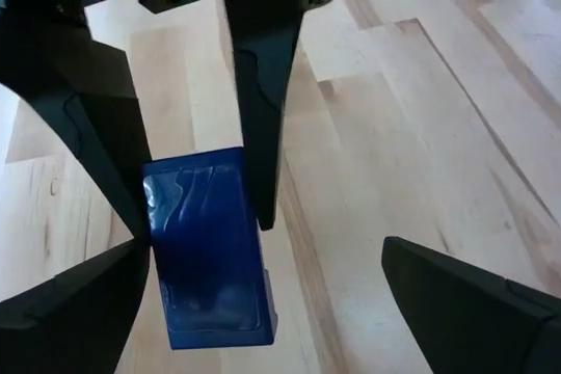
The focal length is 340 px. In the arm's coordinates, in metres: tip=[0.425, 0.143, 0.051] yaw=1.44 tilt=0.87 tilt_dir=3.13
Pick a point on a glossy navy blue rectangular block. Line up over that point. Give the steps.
Glossy navy blue rectangular block: pixel (205, 234)
Where the gripper would land: (275, 294)
Gap right in the image ≈ -0.018 m
Gap up in the image ≈ 0.001 m
Image right, in the arm's axes = (cos(yaw), sin(yaw)) = (cos(1.44), sin(1.44)) = (0.130, 0.991)
Image up, in the arm's axes = (-sin(yaw), cos(yaw)) = (-0.991, 0.130)
Move = gap right × image right + gap up × image up = -0.018 × (0.130, 0.991) + 0.001 × (-0.991, 0.130) = (-0.003, -0.018) m
Goal = tip + move = (0.425, 0.143) + (-0.003, -0.018) = (0.422, 0.125) m
Length of the move = √((-0.003)² + (-0.018)²) = 0.018 m
Lined up already (within 0.02 m)? 0.018 < 0.02, so yes
